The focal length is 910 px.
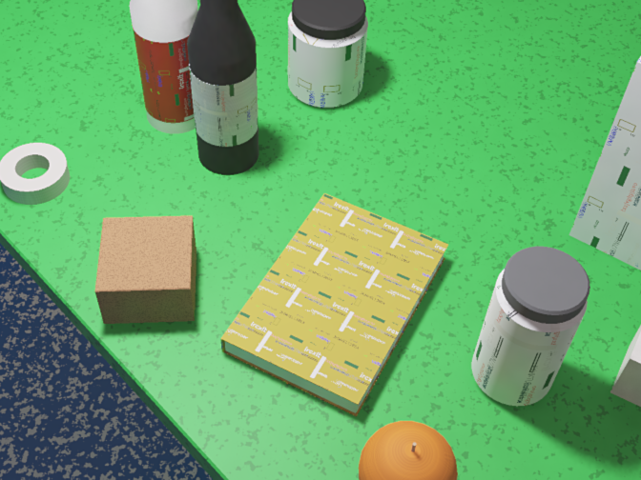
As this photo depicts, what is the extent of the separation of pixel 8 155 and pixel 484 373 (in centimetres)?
48.6

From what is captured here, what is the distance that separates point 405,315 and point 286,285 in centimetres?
10.5

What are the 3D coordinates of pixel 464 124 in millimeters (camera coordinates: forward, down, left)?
(938, -120, -148)

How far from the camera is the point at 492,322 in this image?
678 mm

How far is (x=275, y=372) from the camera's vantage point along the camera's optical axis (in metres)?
0.74

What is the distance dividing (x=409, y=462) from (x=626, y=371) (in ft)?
0.67

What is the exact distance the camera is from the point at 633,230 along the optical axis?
2.619ft

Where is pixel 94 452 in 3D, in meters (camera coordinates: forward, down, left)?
(1.591, 0.374, 0.396)

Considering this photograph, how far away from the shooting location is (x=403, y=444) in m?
0.64

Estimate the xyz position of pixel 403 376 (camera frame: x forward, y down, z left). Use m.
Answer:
(0.747, 0.113, -0.068)

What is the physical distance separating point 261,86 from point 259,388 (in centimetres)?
36.4

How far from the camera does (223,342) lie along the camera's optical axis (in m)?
0.74

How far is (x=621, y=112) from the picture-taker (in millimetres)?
724

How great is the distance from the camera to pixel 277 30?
1022 millimetres

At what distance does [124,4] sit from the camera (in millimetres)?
1043

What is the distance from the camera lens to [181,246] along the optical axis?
2.503ft
